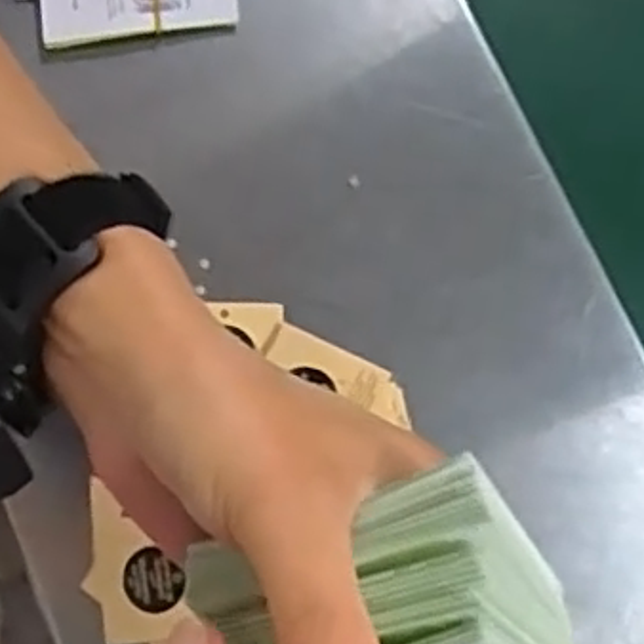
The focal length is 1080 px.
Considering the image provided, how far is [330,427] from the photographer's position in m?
0.262

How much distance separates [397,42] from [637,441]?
175mm

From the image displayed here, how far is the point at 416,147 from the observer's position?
0.425 meters

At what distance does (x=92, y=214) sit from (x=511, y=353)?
0.184 m

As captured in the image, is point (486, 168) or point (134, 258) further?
point (486, 168)

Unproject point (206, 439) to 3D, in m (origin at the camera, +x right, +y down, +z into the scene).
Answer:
(-0.027, 0.027, 0.250)

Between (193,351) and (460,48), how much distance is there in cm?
21.6

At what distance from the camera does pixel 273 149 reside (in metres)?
0.422

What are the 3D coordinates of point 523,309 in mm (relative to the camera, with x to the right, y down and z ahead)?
(73, -5, 413)

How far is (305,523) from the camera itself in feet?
0.782

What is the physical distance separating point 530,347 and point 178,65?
0.572 ft

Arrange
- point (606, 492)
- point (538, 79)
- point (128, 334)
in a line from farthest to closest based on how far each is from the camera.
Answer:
point (538, 79) → point (606, 492) → point (128, 334)

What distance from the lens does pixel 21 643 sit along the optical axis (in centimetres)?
41.7

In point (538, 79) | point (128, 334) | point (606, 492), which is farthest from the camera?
point (538, 79)

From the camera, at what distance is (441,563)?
237 mm

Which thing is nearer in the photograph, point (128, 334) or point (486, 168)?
point (128, 334)

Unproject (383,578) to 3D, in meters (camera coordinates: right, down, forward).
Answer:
(0.013, 0.056, 0.240)

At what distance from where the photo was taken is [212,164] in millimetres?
417

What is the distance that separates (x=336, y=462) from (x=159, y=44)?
0.232 metres

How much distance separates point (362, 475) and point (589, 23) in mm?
294

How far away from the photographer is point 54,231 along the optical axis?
0.916 ft

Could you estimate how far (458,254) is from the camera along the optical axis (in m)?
0.420
